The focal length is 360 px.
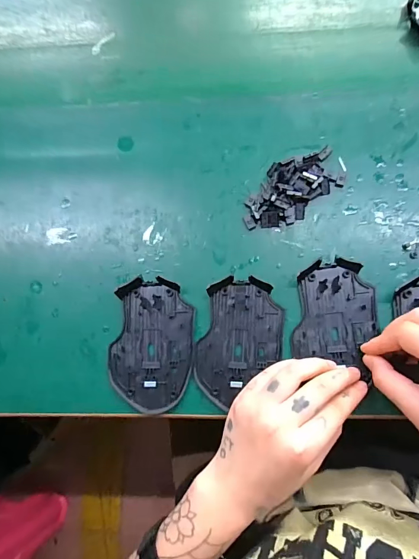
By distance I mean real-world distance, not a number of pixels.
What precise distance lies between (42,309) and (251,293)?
0.195 m

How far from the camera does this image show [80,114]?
0.384m

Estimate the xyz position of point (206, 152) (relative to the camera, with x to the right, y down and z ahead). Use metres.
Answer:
(-0.002, -0.120, 0.358)

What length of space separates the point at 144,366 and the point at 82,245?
0.421 feet

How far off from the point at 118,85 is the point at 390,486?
477mm

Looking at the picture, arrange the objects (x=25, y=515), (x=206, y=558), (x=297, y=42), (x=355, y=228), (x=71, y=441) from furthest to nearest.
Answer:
(x=71, y=441), (x=25, y=515), (x=297, y=42), (x=355, y=228), (x=206, y=558)

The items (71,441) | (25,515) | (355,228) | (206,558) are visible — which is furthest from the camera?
(71,441)

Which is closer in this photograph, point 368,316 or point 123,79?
point 368,316

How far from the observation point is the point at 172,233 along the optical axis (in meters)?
0.345

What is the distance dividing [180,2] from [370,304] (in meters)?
0.366

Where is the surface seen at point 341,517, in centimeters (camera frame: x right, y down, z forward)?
(9.9, 17.8, 25.7)

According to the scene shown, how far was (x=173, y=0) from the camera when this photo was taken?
40.4 centimetres

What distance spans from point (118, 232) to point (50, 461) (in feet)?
3.038

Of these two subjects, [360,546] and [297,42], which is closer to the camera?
[360,546]

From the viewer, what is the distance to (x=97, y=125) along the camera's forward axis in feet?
1.232

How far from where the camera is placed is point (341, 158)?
1.111 feet

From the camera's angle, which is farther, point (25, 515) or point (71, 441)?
point (71, 441)

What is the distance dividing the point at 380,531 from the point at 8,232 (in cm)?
40.8

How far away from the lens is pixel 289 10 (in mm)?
385

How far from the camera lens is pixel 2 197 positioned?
1.220ft

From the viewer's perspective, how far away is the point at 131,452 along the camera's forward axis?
3.468 feet

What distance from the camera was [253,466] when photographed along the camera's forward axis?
25.9 centimetres

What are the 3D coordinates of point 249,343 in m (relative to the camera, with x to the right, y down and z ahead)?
(0.036, 0.057, 0.317)
